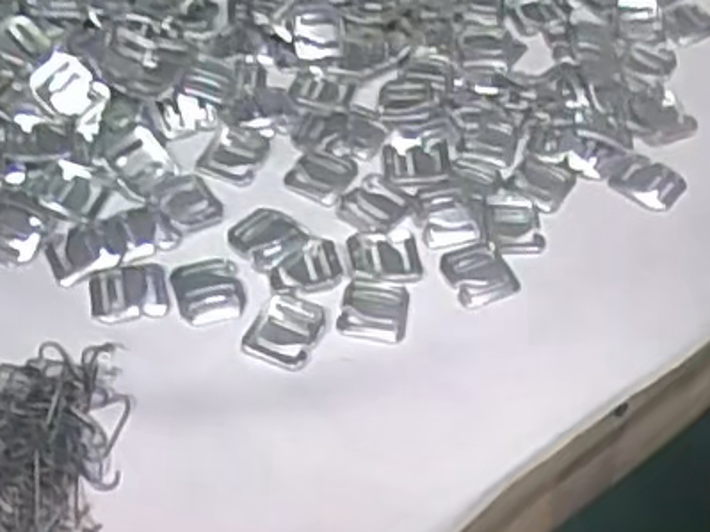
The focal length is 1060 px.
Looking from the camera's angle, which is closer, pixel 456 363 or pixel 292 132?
pixel 456 363

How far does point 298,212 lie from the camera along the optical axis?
526 mm

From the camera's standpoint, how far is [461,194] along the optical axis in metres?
0.534

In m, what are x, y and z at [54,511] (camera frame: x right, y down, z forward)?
(-0.117, 0.096, 0.411)

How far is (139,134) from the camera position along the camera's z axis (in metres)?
0.534

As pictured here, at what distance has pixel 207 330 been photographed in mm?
481

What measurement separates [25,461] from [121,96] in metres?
0.221

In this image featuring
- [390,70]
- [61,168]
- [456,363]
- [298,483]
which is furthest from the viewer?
[390,70]

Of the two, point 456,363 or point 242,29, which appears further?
point 242,29

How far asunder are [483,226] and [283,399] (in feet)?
0.458

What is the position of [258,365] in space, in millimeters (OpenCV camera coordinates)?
(-43, 44, 468)

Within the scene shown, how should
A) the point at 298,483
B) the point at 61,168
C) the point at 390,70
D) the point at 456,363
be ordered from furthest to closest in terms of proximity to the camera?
1. the point at 390,70
2. the point at 61,168
3. the point at 456,363
4. the point at 298,483

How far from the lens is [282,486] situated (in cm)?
43.1

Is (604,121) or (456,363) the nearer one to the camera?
(456,363)

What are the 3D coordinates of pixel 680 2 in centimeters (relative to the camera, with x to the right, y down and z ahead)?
(19.9, -16.0, 64.9)

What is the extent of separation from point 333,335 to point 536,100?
0.187m

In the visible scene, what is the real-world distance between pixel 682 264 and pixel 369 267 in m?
0.157

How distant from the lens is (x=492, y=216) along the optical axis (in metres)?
0.529

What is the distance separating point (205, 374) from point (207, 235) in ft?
0.255

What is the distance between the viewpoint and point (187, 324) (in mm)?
483

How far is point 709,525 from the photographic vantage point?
126.1 cm

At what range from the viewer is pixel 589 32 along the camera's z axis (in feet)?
2.055

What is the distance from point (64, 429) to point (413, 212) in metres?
0.202
